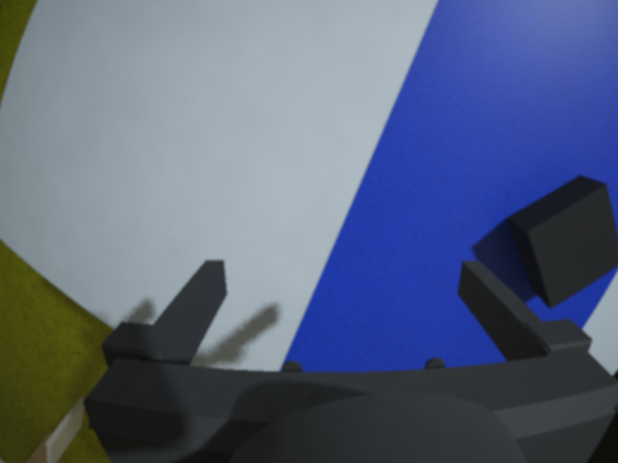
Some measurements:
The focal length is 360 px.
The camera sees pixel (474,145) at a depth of 271 mm.
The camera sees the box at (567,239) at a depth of 243 mm.
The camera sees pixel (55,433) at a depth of 1379 mm.
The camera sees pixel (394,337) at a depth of 333 mm.
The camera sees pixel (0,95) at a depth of 1169 mm.
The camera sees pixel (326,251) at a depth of 313 mm.
